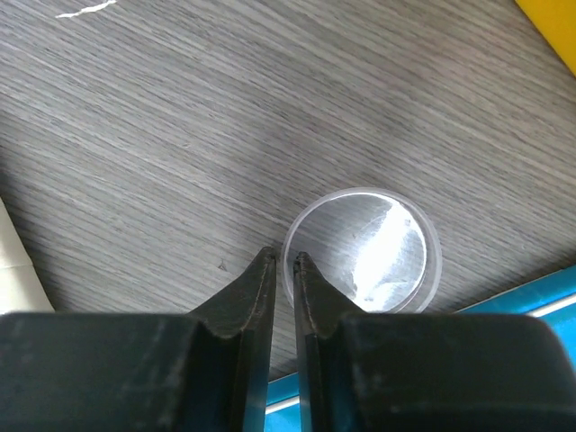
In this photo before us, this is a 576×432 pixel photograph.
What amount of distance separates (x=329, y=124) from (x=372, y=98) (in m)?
0.02

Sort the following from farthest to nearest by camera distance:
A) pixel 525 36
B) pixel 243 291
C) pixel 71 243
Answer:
pixel 71 243 > pixel 525 36 > pixel 243 291

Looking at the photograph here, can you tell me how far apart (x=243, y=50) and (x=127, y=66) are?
0.05m

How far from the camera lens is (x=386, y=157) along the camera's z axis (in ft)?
0.47

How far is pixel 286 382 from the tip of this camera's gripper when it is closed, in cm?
5.7

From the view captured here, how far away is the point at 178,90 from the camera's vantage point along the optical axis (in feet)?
0.45

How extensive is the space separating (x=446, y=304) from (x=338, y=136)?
0.289ft

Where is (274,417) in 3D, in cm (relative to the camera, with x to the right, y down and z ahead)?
(-0.7, 8.7, 15.0)

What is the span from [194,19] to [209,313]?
0.11 m

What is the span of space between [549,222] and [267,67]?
133 mm

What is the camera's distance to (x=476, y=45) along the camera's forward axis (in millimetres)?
133

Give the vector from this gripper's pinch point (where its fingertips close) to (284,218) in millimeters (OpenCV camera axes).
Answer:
(1, -17, -1)

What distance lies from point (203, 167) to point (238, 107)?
1.11 inches

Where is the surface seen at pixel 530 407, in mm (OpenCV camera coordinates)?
(20, 16, 30)

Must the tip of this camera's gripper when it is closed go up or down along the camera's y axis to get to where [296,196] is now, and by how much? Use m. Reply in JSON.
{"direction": "up", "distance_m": 0.026}

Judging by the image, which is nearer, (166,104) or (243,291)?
(243,291)

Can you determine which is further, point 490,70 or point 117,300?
point 117,300

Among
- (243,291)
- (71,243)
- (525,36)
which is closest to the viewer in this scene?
(243,291)

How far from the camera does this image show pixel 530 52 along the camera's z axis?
13.3cm

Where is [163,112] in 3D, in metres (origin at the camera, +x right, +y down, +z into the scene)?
(-0.050, -0.041, 0.140)

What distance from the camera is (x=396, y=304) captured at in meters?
0.16

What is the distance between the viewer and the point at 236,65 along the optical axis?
136 mm

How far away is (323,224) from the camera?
149 millimetres

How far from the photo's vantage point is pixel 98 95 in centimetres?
13.9

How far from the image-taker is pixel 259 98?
0.454 feet

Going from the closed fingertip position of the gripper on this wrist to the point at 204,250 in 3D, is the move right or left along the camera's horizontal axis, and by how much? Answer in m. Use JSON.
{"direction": "left", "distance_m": 0.034}
